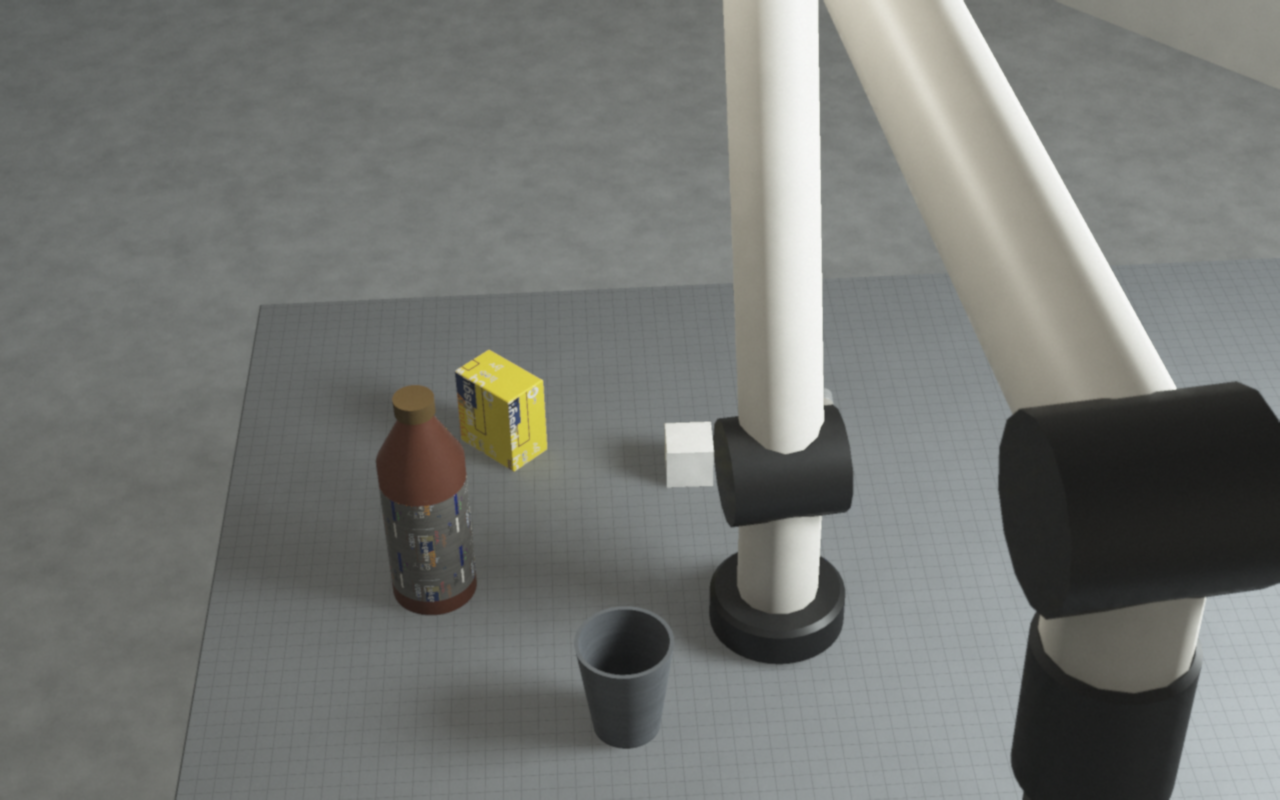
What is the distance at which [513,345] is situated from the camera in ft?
5.691

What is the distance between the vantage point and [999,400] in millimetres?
1660

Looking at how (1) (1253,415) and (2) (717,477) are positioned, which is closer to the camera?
(1) (1253,415)

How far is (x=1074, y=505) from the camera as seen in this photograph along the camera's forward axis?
66.4cm

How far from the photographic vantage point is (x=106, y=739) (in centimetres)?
228.0

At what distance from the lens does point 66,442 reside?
2717 mm

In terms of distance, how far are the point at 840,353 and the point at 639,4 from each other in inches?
85.06

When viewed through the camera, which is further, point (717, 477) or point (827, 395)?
point (827, 395)

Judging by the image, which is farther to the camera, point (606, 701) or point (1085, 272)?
point (606, 701)

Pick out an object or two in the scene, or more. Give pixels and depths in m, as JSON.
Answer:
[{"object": "cup", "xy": [625, 652], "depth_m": 1.370}, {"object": "block", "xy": [689, 454], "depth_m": 1.556}]

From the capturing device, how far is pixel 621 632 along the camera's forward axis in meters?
1.361

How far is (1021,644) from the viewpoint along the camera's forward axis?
1.431 m

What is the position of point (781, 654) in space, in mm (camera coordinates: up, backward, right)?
(-187, -1408, 104)

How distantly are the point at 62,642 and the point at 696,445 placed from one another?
117.6 centimetres

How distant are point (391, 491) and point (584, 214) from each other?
5.912 feet

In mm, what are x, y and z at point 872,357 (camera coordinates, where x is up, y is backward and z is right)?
(38, -1711, 207)

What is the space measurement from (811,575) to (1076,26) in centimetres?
248.8

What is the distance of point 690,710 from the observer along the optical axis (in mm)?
1386
